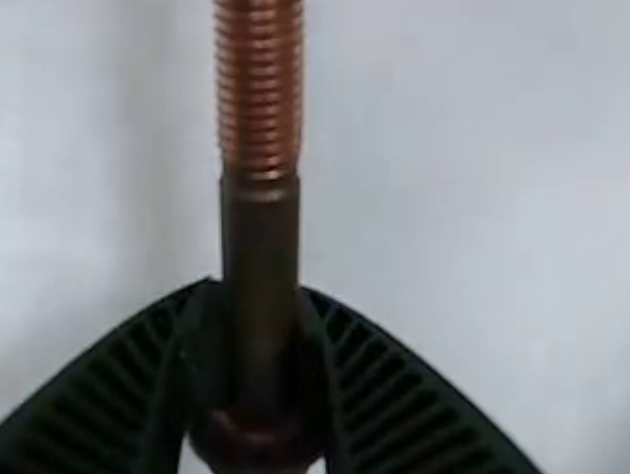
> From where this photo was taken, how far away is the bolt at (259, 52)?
10.3 centimetres.
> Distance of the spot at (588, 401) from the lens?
19.8 centimetres.
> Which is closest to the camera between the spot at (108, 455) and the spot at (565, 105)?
The spot at (108, 455).
